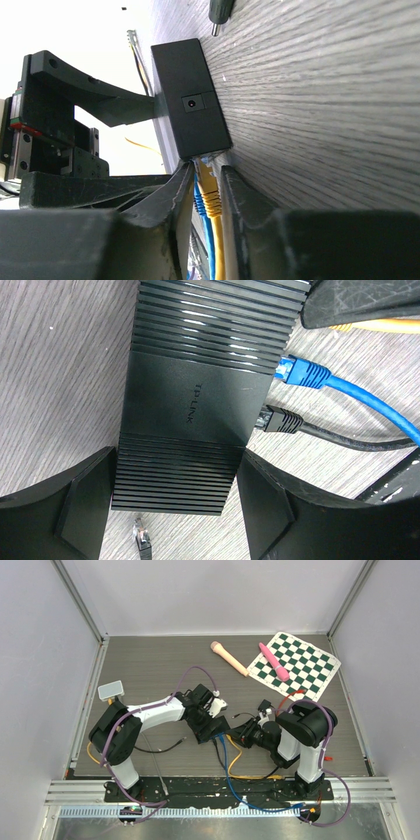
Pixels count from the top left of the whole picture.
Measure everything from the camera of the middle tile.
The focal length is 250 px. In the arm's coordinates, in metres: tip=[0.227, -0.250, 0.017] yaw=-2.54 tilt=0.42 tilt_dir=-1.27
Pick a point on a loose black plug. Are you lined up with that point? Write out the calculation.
Loose black plug: pixel (140, 539)
Spot straight below the gripper: (174, 451)
Gap right in the picture ~ -0.024 m
Gap up in the picture ~ -0.071 m
Picture right, in the arm's axes = (cos(yaw), sin(yaw)) = (cos(-2.54), sin(-2.54)) = (-0.824, -0.566)
Picture up, in the arm's axes = (-sin(yaw), cos(yaw)) = (0.566, -0.824)
Move = gap right * picture right + gap up * picture up = -0.024 * (-0.824, -0.566) + (-0.071) * (0.566, -0.824) = (-0.020, 0.072) m
Goal = tip + move = (0.227, -0.250) + (-0.020, 0.072) = (0.207, -0.178) m
Length of the move = sqrt((-0.020)**2 + 0.072**2) = 0.075 m
Lined up (within 0.02 m)? 0.075 >= 0.02, so no
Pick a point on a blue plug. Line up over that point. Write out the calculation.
Blue plug: pixel (302, 373)
Spot straight below the gripper: (174, 451)
Gap right in the picture ~ 0.062 m
Gap up in the picture ~ 0.048 m
Picture right, in the arm's axes = (cos(yaw), sin(yaw)) = (cos(-2.54), sin(-2.54)) = (-0.824, -0.566)
Picture up, in the arm's axes = (-sin(yaw), cos(yaw)) = (0.566, -0.824)
Move = gap right * picture right + gap up * picture up = 0.062 * (-0.824, -0.566) + 0.048 * (0.566, -0.824) = (-0.024, -0.075) m
Goal = tip + move = (0.227, -0.250) + (-0.024, -0.075) = (0.203, -0.325) m
Length of the move = sqrt((-0.024)**2 + (-0.075)**2) = 0.079 m
Lined up before moving (within 0.02 m)? 0.079 >= 0.02, so no
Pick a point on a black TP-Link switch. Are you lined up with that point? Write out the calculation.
Black TP-Link switch: pixel (193, 397)
Spot straight below the gripper: (174, 451)
Gap right in the picture ~ 0.007 m
Gap up in the picture ~ 0.042 m
Picture right, in the arm's axes = (cos(yaw), sin(yaw)) = (cos(-2.54), sin(-2.54)) = (-0.824, -0.566)
Picture up, in the arm's axes = (-sin(yaw), cos(yaw)) = (0.566, -0.824)
Move = gap right * picture right + gap up * picture up = 0.007 * (-0.824, -0.566) + 0.042 * (0.566, -0.824) = (0.018, -0.039) m
Goal = tip + move = (0.227, -0.250) + (0.018, -0.039) = (0.245, -0.289) m
Length of the move = sqrt(0.018**2 + (-0.039)**2) = 0.043 m
Lined up (within 0.02 m)? 0.043 >= 0.02, so no
